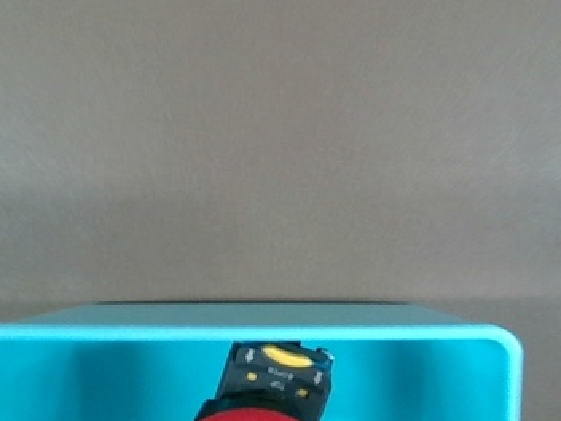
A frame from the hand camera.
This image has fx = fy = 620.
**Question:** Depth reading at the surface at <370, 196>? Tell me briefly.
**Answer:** Looks like 22.2cm.

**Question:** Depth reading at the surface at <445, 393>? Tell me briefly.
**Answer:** Looks like 19.9cm.

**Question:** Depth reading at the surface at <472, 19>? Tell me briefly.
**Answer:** Looks like 22.0cm.

